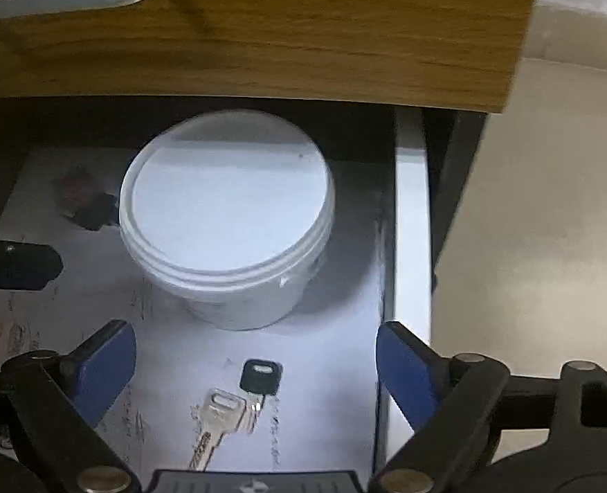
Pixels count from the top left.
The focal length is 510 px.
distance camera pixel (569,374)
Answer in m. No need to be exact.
0.09 meters
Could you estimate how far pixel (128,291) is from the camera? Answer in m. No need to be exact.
0.34 meters
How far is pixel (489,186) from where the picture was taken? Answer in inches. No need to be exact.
21 inches
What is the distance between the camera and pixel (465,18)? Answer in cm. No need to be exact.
17 centimeters
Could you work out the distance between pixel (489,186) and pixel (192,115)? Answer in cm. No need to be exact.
33 centimeters
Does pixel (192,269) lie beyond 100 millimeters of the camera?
yes
